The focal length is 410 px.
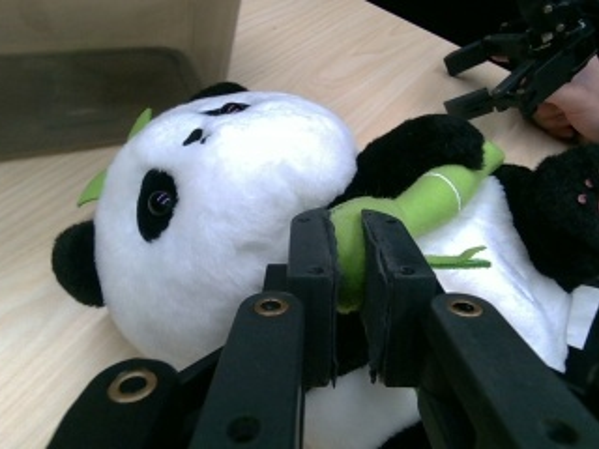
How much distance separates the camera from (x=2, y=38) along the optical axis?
0.207 metres

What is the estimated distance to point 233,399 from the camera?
0.171ft

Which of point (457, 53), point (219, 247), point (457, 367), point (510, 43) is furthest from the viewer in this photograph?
point (457, 53)

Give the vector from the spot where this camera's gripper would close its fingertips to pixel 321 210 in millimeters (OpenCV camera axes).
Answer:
(-6, -12, 4)

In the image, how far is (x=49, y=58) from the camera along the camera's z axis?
0.736 ft

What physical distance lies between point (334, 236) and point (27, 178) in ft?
0.798

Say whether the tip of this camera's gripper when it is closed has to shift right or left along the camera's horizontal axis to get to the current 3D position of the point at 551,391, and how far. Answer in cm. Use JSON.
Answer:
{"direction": "right", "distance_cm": 2.1}

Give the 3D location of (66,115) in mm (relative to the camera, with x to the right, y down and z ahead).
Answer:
(-144, -68, 253)

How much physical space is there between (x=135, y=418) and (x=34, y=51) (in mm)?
236

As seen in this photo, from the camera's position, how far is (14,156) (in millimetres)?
263

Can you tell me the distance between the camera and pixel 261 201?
11.7cm

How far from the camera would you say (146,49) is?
0.246m

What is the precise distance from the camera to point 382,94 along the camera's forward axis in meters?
0.401

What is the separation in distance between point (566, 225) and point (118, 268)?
16.3 centimetres

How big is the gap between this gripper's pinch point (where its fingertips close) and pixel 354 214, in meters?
0.011

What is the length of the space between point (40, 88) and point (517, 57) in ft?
1.333

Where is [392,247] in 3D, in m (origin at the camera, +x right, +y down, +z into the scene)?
(0.020, 0.005, 0.087)

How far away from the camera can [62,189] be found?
25.8 centimetres

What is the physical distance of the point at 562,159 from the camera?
15.3cm

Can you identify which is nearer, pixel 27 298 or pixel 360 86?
pixel 27 298

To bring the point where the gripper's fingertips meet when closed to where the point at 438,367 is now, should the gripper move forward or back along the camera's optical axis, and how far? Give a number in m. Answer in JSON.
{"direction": "back", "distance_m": 0.041}

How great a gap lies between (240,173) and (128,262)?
6.0 cm

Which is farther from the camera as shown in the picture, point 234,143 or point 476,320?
point 234,143

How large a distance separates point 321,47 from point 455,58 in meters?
0.148

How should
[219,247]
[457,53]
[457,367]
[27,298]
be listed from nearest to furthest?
[457,367] → [219,247] → [27,298] → [457,53]

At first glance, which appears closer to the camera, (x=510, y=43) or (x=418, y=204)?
(x=418, y=204)

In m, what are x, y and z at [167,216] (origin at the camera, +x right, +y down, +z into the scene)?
(-0.044, -0.003, 0.137)
